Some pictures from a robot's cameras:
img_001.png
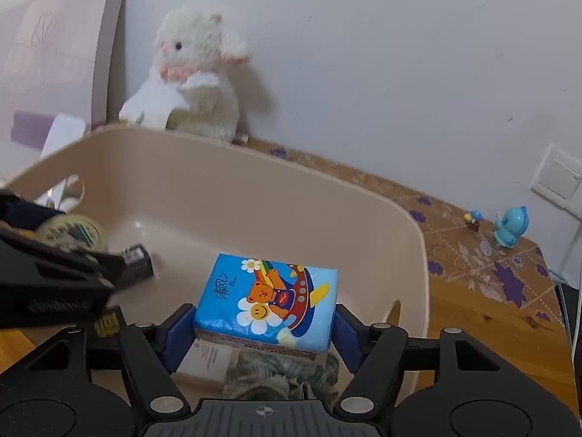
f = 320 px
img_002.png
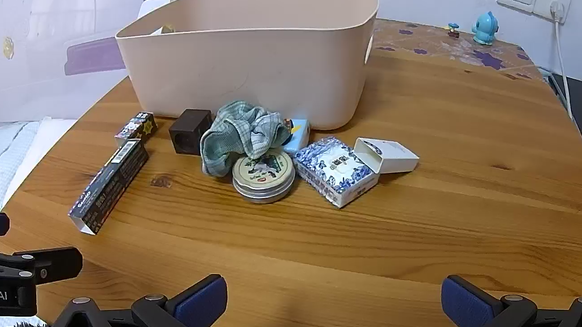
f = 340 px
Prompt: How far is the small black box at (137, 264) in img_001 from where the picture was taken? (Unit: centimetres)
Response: Measured from the camera, the small black box at (137, 264) in img_001 is 28.2 cm away.

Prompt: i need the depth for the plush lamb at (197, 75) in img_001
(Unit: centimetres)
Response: The plush lamb at (197, 75) in img_001 has a depth from the camera of 40.5 cm.

